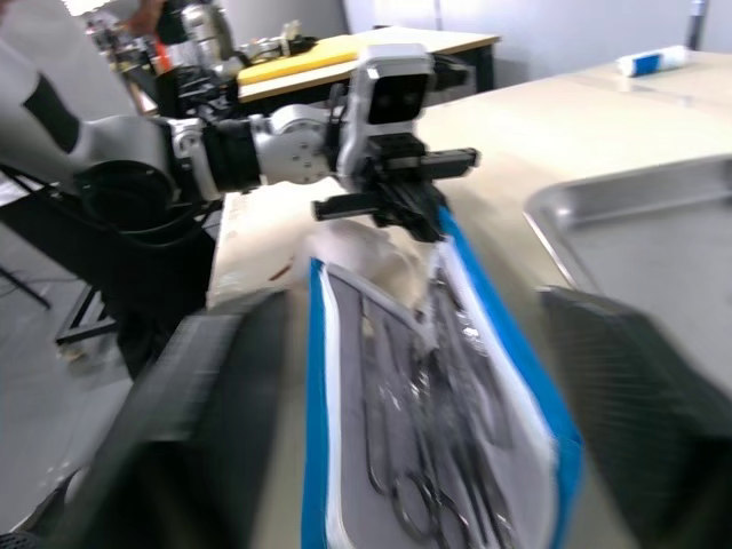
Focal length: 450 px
The point at x=205, y=345 is at a depth of 65 mm.
The distance from the camera to the point at x=715, y=320 is 241 mm.
The distance from the camera to the point at x=557, y=260 is 303 mm.
The distance between the lens and the point at x=251, y=268 is 402 mm.
Along the camera's viewing axis, the point at x=96, y=184 is 319 mm out.
